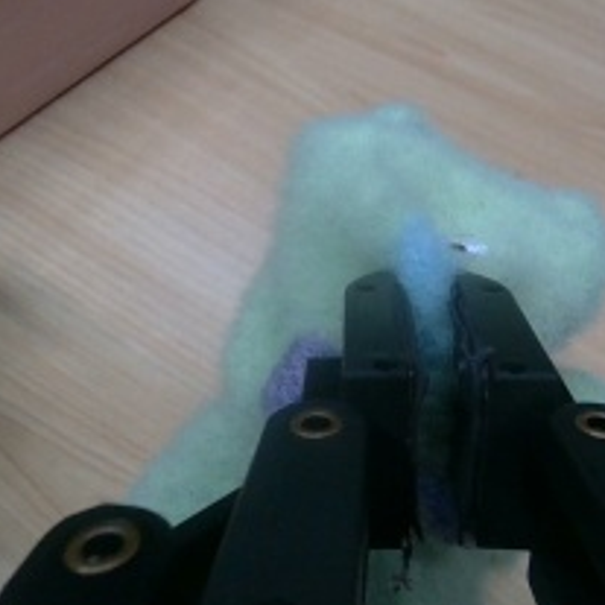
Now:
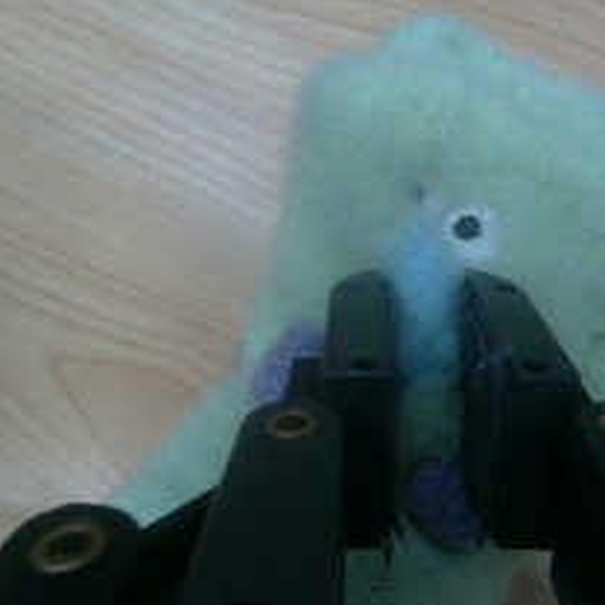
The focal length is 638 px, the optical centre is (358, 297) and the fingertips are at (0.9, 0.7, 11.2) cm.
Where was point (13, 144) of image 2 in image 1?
[87, 353]
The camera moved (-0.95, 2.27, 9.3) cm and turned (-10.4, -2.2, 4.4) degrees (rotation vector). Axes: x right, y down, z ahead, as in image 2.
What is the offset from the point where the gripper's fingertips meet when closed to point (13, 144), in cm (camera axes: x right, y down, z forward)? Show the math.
Match in image 1: (87, 353)
Lens distortion: small
Corrected for the turn = (87, 353) rotated by (10.4, 2.2, -4.4) degrees = (117, 256)
Shift in y = 256 - 144 = 112 px
Pixels from centre = 256 - 297 = -41 px
Depth = (focal length · move down - pixels from centre · move ahead) / shift = (638 · 2.27 - (-41) · 9.3) / 112 = (1448.26 - (-381.3)) / 112 = 1829.56 / 112 = 16.3 cm
Right of the camera = (x - centre x) · depth / focal length = (13 - 358) · 16.3 / 638 = -8.8 cm
Down from the camera = (y - centre y) · depth / focal length = (144 - 297) · 16.3 / 638 = -3.9 cm
Offset = (right, down, depth) - fingertips = (-8.8, -3.9, 16.3) - (0.9, 0.7, 11.2) = (-9.7, -4.6, 5.1) cm
Between the fingers? no
